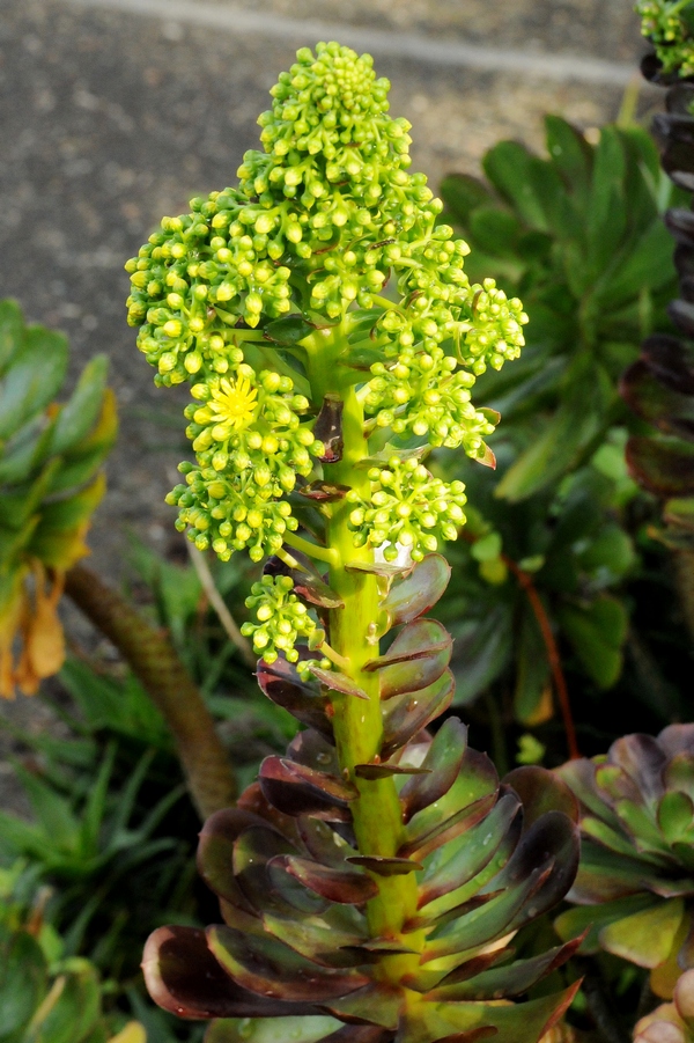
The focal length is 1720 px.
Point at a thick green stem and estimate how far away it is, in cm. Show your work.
Pixel: (361, 711)
Opposite edges: (333, 368), (393, 975)
Apparent span = sqrt((393 - 333)^2 + (975 - 368)^2) = 610 px
Real span: about 24.9 cm
Depth = focal length * real span / apparent span = 1720 * 24.9 / 610 = 70.2 cm
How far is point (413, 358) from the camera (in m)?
0.631
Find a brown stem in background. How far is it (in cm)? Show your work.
Pixel: (160, 688)
Opposite edges: (81, 565), (231, 801)
Apparent span = sqrt((231 - 81)^2 + (801 - 565)^2) = 280 px
Real span: about 18.0 cm
Depth = focal length * real span / apparent span = 1720 * 18.0 / 280 = 110.6 cm
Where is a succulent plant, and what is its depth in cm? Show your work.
Pixel: (566, 285)
Opposite edges: (548, 490), (576, 129)
Apparent span = sqrt((576 - 548)^2 + (490 - 129)^2) = 362 px
Real span: about 24.0 cm
Depth = focal length * real span / apparent span = 1720 * 24.0 / 362 = 114.0 cm
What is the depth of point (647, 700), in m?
1.211
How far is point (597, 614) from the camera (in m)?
1.145
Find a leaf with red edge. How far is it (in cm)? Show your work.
Pixel: (199, 979)
Opposite edges: (145, 952), (309, 1012)
Apparent span = sqrt((309 - 145)^2 + (1012 - 952)^2) = 175 px
Real span: about 7.8 cm
Depth = focal length * real span / apparent span = 1720 * 7.8 / 175 = 76.7 cm
